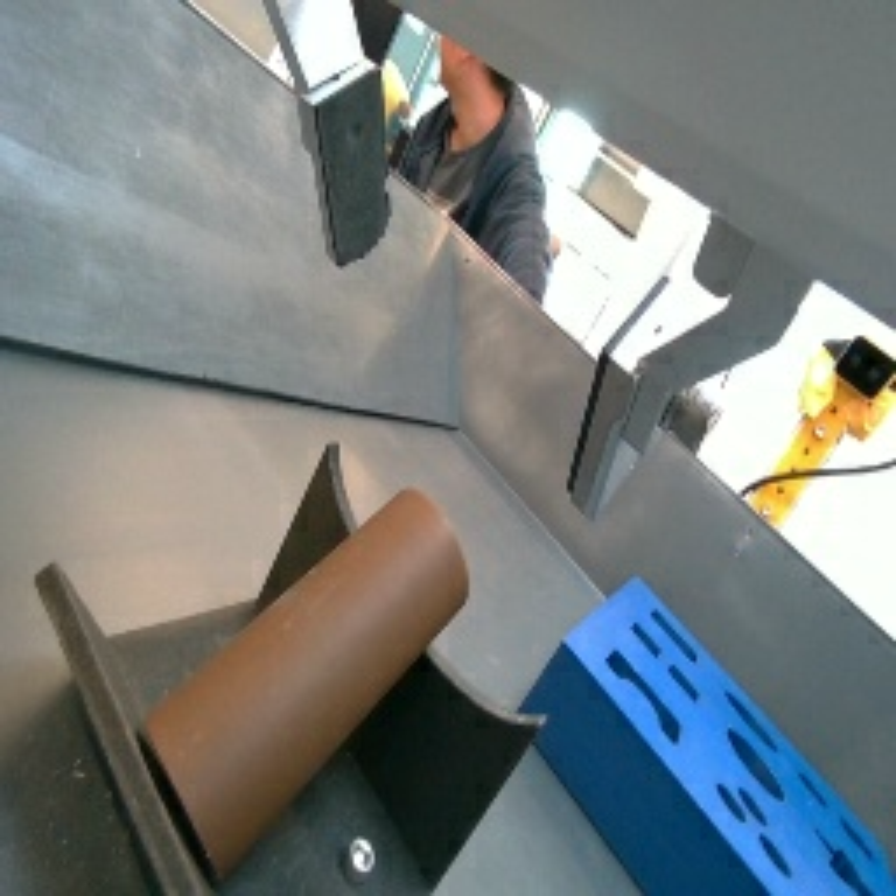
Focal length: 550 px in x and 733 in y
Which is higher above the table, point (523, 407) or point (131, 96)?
point (131, 96)
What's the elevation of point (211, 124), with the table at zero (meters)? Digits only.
0.104
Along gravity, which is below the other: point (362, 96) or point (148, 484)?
point (148, 484)
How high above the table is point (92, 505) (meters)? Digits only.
0.000
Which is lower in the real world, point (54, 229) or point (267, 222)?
point (54, 229)
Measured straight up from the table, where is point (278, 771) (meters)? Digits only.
0.046
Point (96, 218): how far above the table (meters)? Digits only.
0.049
